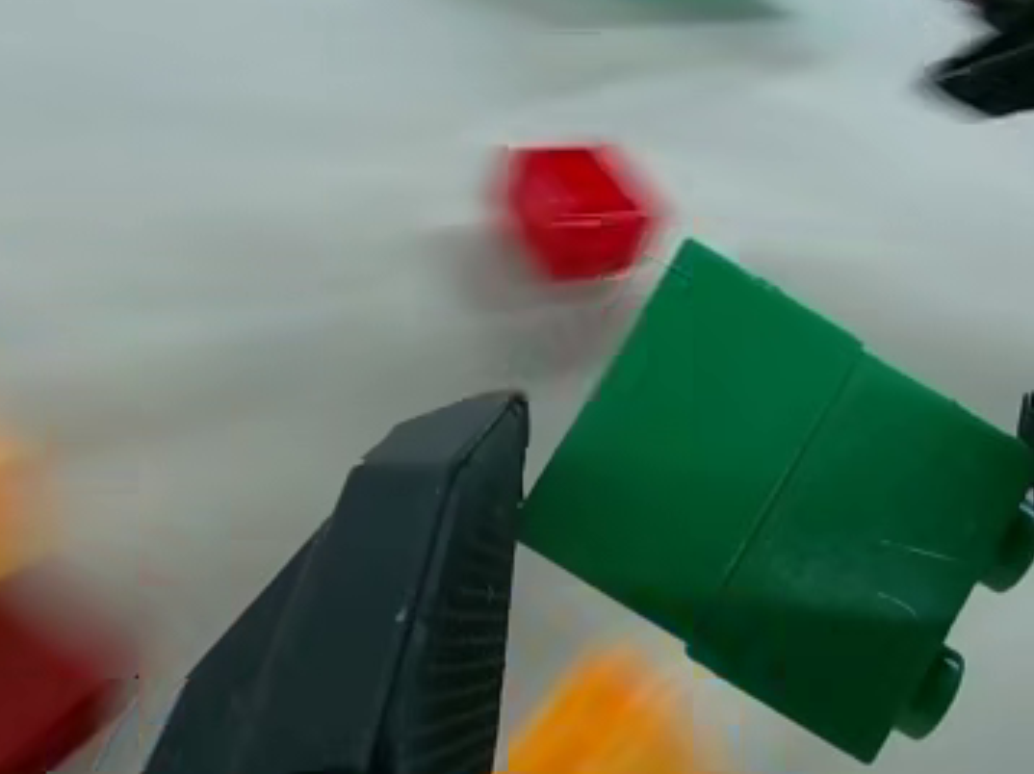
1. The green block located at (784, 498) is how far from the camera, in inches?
4.0
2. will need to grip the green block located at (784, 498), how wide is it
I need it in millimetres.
37
